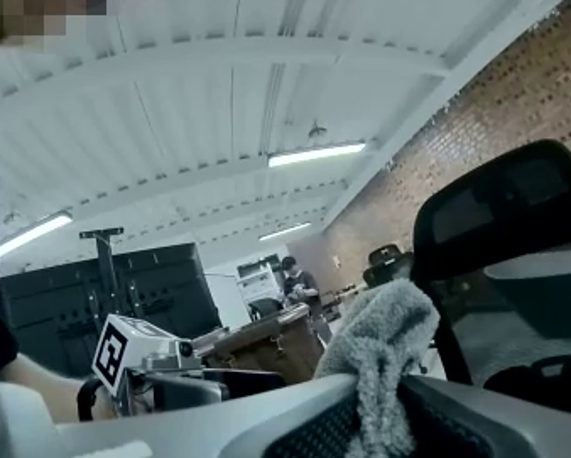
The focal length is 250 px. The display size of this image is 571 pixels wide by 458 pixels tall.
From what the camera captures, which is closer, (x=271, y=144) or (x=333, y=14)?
(x=333, y=14)

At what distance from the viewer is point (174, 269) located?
164.5cm

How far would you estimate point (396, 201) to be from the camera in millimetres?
3499

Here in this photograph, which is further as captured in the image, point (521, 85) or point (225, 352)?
point (521, 85)

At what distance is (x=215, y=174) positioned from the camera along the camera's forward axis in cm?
329.7

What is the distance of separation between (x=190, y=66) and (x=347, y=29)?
1213 millimetres

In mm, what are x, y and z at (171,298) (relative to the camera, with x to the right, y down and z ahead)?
(-678, 383, 1525)

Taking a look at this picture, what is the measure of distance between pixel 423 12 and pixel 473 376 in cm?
259.9

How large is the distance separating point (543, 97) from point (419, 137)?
155.2 cm

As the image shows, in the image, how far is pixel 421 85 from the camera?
2524 millimetres

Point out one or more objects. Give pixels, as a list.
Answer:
- grey cloth (374, 370)

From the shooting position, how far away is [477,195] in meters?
0.334

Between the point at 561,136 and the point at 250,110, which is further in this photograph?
the point at 250,110

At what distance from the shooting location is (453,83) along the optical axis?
2.065 metres

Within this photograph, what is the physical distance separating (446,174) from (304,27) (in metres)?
2.056

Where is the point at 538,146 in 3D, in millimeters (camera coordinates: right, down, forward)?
(335, -130, 230)

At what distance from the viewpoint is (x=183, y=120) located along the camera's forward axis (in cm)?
243.7

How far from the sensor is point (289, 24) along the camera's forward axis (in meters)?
1.701
